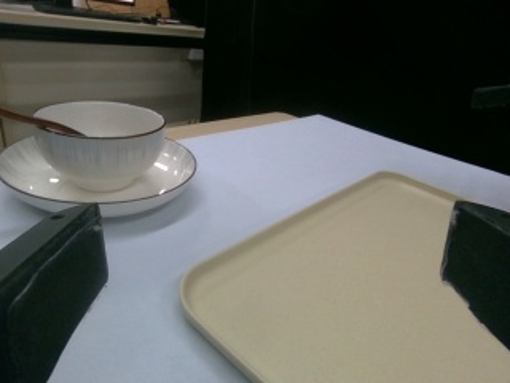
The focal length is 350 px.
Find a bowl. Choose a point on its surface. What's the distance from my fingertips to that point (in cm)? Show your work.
Where the fingertips would meet: pixel (268, 214), depth ≈ 11.4 cm
Bowl: pixel (101, 160), depth ≈ 28.1 cm
Ahead = object depth − fingertip depth = 28.1 − 11.4 = 16.7 cm
Right of the fingertips ≈ -12.2 cm
Down from the fingertips ≈ -3.3 cm
Straight-line distance = √(ahead² + right² + down²) = √(16.7² + (-12.2)² + (-3.3)²) = 20.9 cm
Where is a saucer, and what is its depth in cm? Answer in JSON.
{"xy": [24, 171], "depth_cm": 32.5}
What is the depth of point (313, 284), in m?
0.26
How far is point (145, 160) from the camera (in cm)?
30.9
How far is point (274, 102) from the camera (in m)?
1.67
